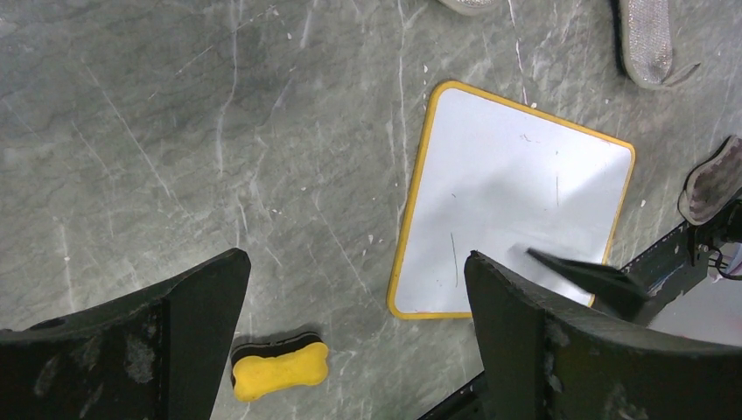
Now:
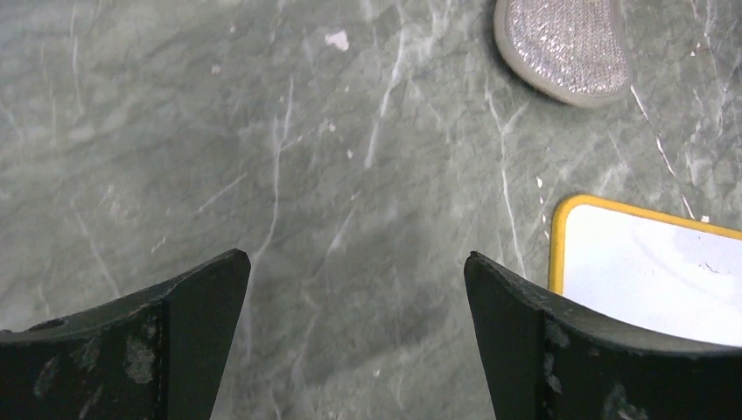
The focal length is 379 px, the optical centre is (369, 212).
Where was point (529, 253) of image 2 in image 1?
[410, 119]
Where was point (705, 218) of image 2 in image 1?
[534, 104]
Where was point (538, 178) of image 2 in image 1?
[425, 65]
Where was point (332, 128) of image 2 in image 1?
[276, 13]
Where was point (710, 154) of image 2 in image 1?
[551, 57]
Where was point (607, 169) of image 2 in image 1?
[476, 62]
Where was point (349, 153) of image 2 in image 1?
[289, 35]
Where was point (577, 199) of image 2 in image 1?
[449, 84]
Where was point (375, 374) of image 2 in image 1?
[303, 189]
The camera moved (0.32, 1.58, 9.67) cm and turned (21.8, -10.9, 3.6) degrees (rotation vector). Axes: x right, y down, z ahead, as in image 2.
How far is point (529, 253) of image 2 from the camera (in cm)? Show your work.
In image 1: (410, 119)
Lens distortion: small
Without the rotation = (410, 119) rotated by (-21.8, 10.9, -3.6) degrees = (483, 260)
Shift in x = 483 - 529 = -46 px
Pixels from centre = 483 - 369 = 114 px
Depth = (focal length × move right - pixels from centre × move ahead) / shift = (379 × 0.32 - 114 × 9.67) / (-46) = (121.28 - 1102.38) / (-46) = -981.1 / (-46) = 21.3 cm
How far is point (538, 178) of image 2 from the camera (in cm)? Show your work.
In image 1: (425, 65)
Lens distortion: small
Without the rotation = (425, 65) rotated by (-21.8, 10.9, -3.6) degrees = (491, 208)
Shift in x = 491 - 538 = -47 px
Pixels from centre = 491 - 369 = 122 px
Depth = (focal length × move right - pixels from centre × move ahead) / shift = (379 × 0.32 - 122 × 9.67) / (-47) = (121.28 - 1179.74) / (-47) = -1058.46 / (-47) = 22.5 cm
